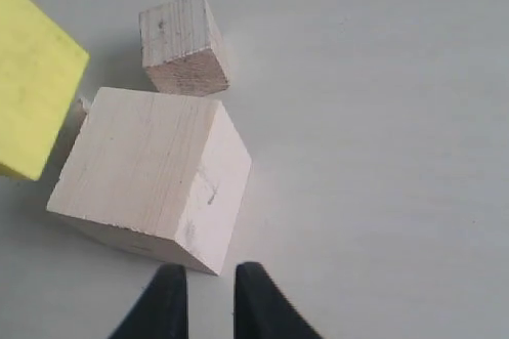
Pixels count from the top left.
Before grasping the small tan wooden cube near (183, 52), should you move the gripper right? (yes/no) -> No
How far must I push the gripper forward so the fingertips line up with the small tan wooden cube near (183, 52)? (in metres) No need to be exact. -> About 0.24 metres
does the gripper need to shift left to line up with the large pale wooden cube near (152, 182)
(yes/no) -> Yes
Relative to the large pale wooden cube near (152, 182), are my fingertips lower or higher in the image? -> Lower
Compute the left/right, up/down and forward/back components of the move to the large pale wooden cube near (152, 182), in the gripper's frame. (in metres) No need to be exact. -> Left by 0.03 metres; down by 0.03 metres; forward by 0.14 metres
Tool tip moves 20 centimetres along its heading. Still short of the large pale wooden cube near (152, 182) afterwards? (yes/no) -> No
